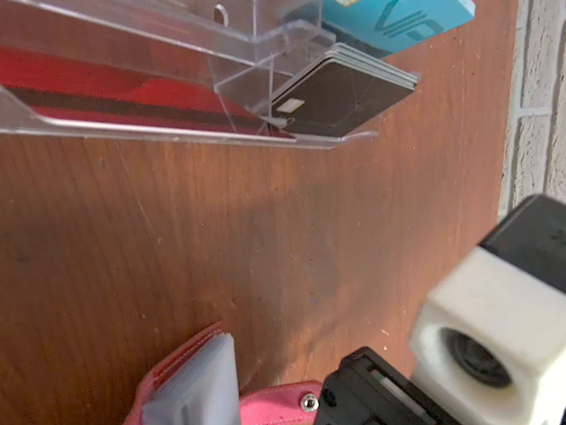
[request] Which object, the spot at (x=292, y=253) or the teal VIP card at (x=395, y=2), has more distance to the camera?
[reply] The spot at (x=292, y=253).
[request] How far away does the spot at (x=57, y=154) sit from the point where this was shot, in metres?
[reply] 0.134 m.
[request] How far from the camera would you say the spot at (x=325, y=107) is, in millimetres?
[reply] 197 mm.
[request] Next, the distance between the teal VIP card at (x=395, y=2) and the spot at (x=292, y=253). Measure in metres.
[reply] 0.120 m.
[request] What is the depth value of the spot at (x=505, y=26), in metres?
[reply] 0.618 m.
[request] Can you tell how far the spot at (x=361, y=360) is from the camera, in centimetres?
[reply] 16.8 cm.
